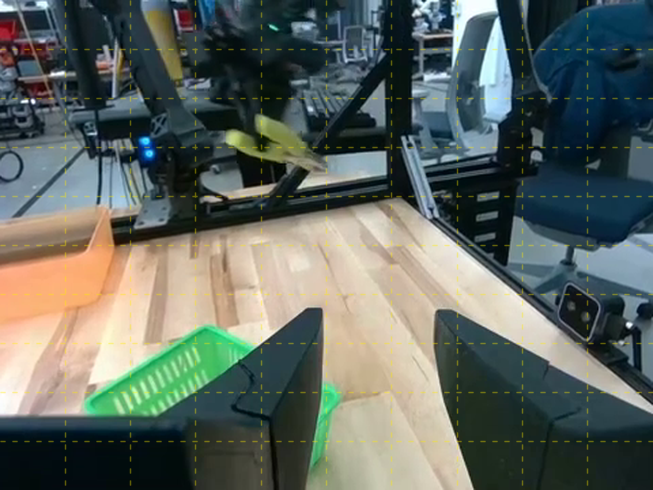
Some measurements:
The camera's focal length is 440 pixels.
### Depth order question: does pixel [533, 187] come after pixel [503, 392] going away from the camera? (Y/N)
Y

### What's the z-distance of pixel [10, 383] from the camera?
About 425mm from the camera.

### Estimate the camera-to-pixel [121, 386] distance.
337mm, roughly.

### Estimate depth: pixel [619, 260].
I'd estimate 1986mm.

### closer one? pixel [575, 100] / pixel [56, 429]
Pixel [56, 429] is in front.

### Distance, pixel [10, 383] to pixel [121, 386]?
Best guess: 173mm.

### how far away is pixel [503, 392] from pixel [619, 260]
approx 2333mm

